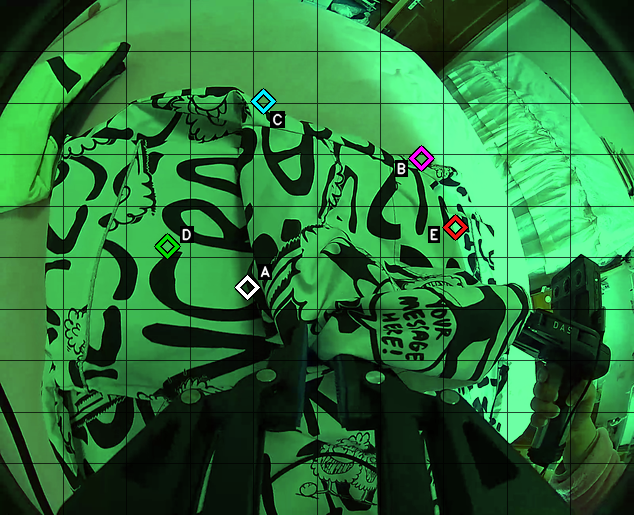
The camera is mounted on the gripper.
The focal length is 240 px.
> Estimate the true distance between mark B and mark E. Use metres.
approx 0.154 m
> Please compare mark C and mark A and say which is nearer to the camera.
Mark A.
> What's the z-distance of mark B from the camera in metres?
Looks like 0.385 m.
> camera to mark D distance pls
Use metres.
0.163 m or so.
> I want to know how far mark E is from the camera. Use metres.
Depth: 0.326 m.
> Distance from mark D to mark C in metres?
Roughly 0.243 m.
